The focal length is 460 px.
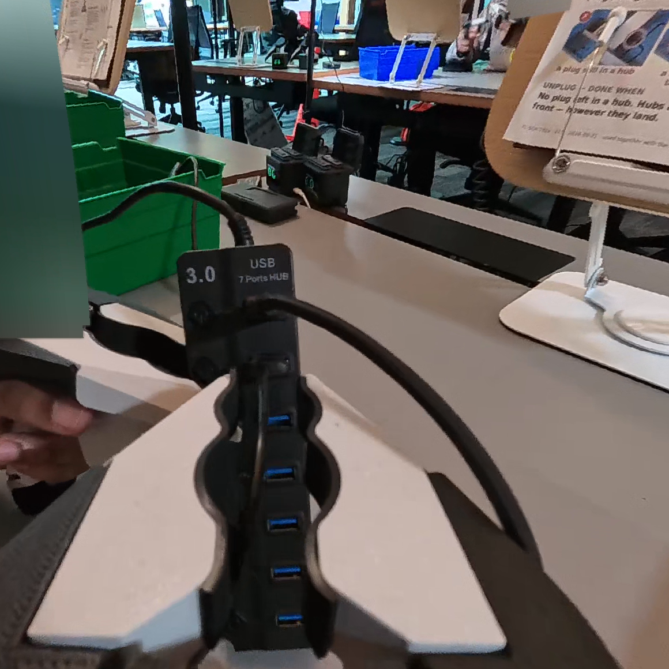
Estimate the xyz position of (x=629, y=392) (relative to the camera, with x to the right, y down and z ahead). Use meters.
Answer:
(0.222, 0.051, 0.390)

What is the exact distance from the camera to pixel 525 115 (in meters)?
0.401

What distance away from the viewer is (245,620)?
0.537 feet

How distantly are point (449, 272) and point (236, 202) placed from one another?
0.334 metres

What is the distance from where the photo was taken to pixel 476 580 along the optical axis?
7.0 centimetres

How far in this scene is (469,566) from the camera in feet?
0.237

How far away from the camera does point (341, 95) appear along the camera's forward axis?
7.459 feet

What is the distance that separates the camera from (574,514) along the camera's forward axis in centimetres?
28.1

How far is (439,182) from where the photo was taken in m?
3.298

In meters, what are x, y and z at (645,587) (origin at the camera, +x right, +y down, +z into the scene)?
(0.158, 0.132, 0.243)

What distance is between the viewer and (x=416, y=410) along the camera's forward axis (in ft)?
1.159

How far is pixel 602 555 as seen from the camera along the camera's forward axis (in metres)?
0.258

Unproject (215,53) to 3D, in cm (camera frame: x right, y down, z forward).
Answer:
(-111.4, -243.8, 456.7)
